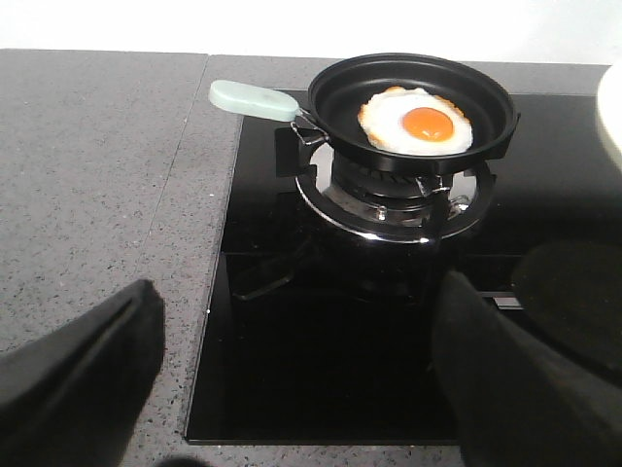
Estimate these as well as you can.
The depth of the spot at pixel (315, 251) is 376 mm.
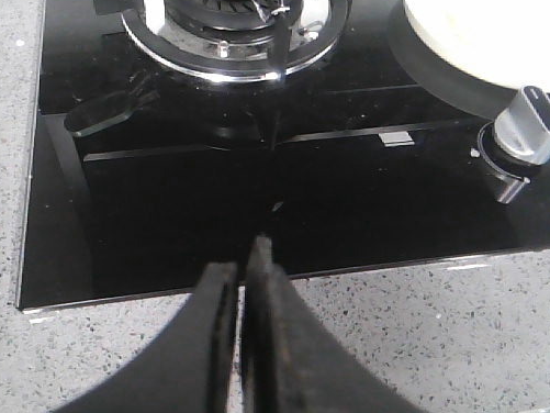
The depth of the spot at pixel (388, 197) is 340 mm.
